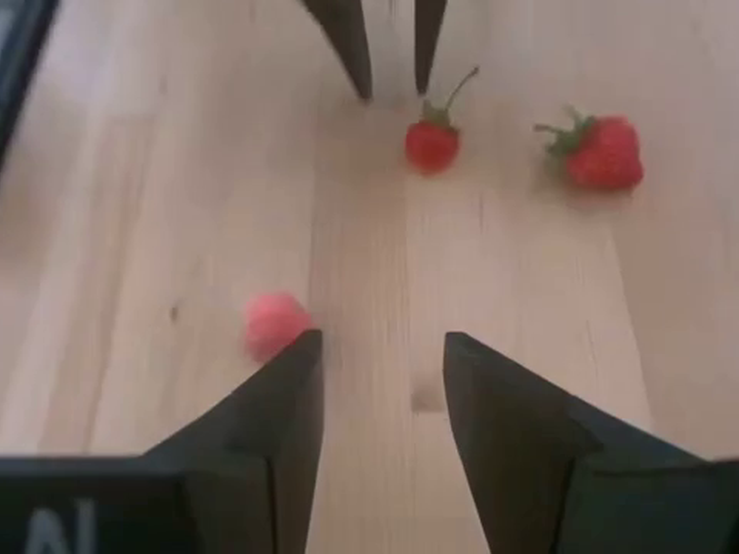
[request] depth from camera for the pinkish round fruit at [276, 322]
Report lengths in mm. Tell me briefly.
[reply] Close to 218 mm.
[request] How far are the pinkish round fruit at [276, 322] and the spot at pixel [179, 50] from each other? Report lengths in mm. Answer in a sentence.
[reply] It's about 199 mm.
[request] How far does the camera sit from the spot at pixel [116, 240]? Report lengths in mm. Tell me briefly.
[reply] 254 mm from the camera.
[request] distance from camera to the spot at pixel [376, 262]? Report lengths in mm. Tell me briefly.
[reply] Estimated at 237 mm.
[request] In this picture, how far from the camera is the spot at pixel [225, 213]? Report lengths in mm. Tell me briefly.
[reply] About 255 mm.
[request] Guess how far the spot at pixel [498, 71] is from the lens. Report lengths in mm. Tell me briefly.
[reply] Around 277 mm.
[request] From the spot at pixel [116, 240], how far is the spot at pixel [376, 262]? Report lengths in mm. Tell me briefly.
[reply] Close to 137 mm.
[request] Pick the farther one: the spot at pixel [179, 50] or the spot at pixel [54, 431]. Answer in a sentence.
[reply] The spot at pixel [179, 50] is the farther one.
